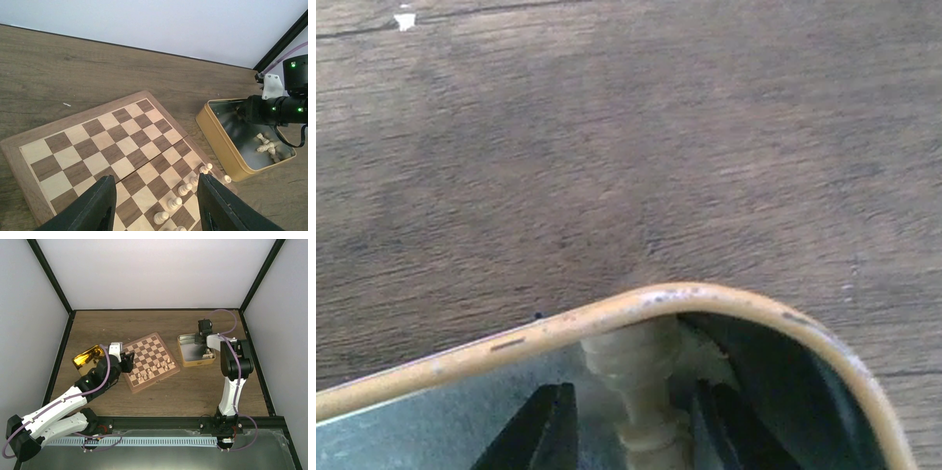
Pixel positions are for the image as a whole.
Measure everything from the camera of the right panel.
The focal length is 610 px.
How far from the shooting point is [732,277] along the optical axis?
4.64 inches

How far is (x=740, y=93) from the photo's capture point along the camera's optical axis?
12.4 centimetres

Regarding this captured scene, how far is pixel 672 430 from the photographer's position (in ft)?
0.300

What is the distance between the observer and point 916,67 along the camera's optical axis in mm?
130

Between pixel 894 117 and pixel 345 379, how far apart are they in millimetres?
119

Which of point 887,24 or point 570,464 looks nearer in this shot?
point 570,464

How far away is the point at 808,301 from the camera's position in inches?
4.68

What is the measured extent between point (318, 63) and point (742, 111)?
8.5 cm

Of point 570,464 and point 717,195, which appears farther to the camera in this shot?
point 717,195

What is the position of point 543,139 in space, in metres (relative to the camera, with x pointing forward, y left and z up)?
(0.118, 0.017, 0.019)

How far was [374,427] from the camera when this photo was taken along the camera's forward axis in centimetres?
10.5

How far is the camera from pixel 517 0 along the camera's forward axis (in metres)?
0.122

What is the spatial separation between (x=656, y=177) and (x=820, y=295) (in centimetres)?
3.9

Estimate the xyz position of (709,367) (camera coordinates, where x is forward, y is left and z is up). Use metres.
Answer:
(0.100, -0.013, -0.022)

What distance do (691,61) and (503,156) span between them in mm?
43

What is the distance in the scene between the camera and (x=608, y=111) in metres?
0.120

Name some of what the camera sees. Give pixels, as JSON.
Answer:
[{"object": "open tin", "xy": [751, 301]}]
